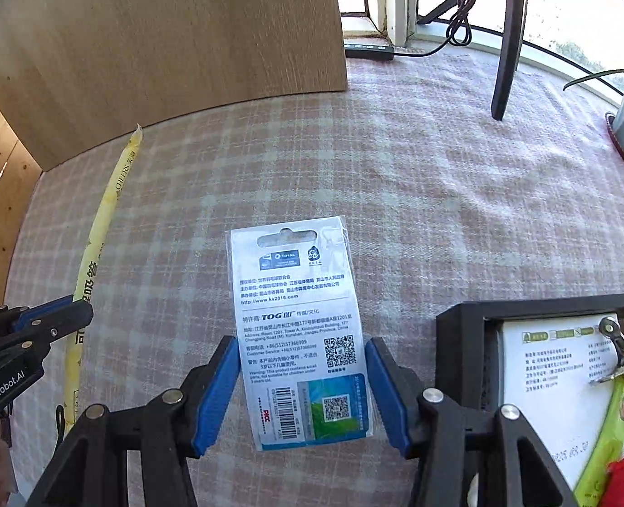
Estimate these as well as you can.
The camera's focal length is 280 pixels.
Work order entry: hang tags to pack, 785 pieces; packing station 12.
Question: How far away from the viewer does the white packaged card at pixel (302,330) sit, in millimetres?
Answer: 113

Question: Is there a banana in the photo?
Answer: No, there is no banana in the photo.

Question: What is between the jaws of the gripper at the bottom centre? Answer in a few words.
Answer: A flat white printed package

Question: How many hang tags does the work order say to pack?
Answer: The work order says to pack 785 pieces.

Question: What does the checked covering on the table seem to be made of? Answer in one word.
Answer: Fabric

